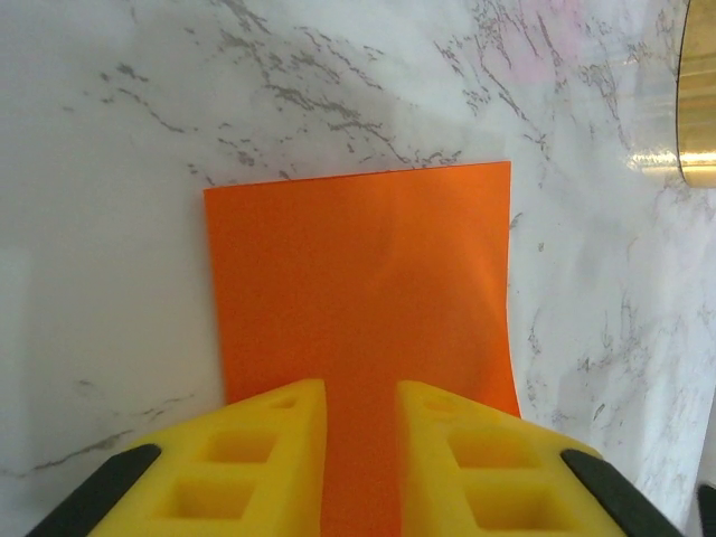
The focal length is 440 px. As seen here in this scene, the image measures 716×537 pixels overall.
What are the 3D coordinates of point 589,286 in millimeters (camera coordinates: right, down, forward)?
(103, 9, 194)

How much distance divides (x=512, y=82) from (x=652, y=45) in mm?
127

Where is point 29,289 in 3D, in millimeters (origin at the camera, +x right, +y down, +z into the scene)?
(-44, 3, 58)

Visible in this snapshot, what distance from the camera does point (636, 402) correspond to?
0.914ft

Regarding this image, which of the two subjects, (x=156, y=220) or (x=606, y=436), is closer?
(x=156, y=220)

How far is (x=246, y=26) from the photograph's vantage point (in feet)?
0.239

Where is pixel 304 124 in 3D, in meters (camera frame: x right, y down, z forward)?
(-0.010, -0.027, 0.083)

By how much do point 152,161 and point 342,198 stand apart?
0.037 metres

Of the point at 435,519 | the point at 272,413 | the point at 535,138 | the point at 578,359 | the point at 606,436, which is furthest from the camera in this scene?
the point at 606,436

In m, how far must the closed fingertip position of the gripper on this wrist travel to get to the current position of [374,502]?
0.036

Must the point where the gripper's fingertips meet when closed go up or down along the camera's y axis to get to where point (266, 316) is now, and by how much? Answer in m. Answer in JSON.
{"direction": "up", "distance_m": 0.020}

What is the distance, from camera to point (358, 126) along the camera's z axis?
9.2 cm

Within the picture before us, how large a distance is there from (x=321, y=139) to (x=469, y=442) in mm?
61

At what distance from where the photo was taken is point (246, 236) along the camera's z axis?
7.7cm

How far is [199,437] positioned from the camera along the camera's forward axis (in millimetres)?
66

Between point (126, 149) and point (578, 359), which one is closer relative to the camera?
point (126, 149)

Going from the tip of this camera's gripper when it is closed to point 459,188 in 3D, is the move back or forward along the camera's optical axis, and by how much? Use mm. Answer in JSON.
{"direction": "forward", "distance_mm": 21}

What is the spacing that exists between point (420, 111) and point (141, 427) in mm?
87

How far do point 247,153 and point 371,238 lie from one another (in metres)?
0.033

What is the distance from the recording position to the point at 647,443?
31.8 cm

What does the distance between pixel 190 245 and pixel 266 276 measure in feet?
0.048

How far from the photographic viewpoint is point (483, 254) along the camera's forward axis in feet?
0.424

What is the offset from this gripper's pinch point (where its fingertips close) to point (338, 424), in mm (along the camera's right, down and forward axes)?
(-5, 6, 4)

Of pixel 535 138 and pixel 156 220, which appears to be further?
pixel 535 138

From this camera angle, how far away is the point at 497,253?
5.27 inches

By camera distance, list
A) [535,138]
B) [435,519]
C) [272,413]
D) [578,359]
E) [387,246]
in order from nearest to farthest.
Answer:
[435,519]
[272,413]
[387,246]
[535,138]
[578,359]

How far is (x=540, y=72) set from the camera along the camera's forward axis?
13.8 centimetres
